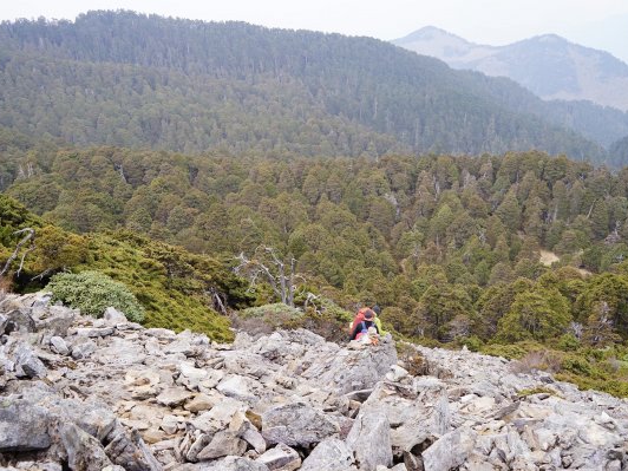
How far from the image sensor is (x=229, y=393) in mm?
8569

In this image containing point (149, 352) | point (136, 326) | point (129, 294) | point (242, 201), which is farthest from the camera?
point (242, 201)

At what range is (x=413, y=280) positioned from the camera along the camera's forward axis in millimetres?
55108

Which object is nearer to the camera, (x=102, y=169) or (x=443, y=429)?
(x=443, y=429)

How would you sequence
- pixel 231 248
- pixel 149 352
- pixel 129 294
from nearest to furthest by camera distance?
pixel 149 352
pixel 129 294
pixel 231 248

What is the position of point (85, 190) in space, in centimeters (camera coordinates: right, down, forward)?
(-3024, -594, 6870)

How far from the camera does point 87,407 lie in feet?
20.7

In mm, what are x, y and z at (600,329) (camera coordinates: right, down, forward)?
(20578, 6791, 37124)

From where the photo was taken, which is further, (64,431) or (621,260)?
(621,260)

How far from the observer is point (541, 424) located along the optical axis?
29.6ft

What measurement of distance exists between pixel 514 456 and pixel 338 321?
1483 centimetres

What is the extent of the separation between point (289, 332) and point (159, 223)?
169 ft

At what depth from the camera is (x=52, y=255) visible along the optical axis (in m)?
17.0

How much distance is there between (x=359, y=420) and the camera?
291 inches

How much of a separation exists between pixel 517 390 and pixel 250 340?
25.8ft

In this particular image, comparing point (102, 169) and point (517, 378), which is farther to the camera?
point (102, 169)

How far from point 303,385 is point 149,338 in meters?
4.30

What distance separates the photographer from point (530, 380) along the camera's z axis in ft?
59.0

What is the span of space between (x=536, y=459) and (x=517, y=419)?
129 centimetres

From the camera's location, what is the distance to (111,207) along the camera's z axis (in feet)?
228

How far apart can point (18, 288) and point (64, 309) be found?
5.56m

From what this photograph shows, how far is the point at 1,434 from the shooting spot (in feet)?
17.5

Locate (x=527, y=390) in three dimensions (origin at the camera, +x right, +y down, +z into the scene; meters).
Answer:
(5.66, 4.11, 13.73)
